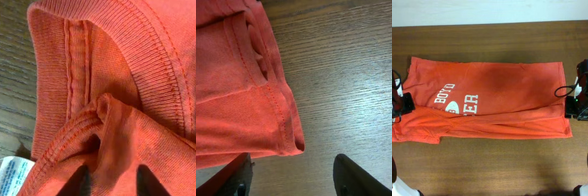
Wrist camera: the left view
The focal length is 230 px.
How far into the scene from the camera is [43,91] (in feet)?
0.378

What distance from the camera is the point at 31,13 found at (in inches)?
4.02

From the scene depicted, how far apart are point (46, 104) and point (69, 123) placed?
0.050 feet

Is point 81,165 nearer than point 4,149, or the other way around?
point 81,165

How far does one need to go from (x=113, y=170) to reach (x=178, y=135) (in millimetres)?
35

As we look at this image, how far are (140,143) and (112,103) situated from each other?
0.024 metres

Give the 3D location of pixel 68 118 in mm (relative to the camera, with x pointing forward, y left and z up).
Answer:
(116, 14, -10)

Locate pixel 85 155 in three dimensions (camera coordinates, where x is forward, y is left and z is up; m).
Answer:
(0.111, 0.006, -0.027)

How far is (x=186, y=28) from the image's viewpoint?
10.3 centimetres

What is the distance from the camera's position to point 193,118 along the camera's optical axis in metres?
0.109

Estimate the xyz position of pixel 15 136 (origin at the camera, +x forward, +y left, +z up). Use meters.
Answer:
(0.122, 0.042, -0.020)

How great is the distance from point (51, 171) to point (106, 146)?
31 millimetres

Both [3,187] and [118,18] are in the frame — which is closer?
[118,18]

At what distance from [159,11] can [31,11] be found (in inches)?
2.20

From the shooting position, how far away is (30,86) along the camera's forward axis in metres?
0.116

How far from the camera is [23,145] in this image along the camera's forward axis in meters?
0.123

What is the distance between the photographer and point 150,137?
0.349ft

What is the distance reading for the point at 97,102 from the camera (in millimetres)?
109

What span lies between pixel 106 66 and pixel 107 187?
0.185 ft

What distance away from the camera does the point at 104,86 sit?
4.38 inches
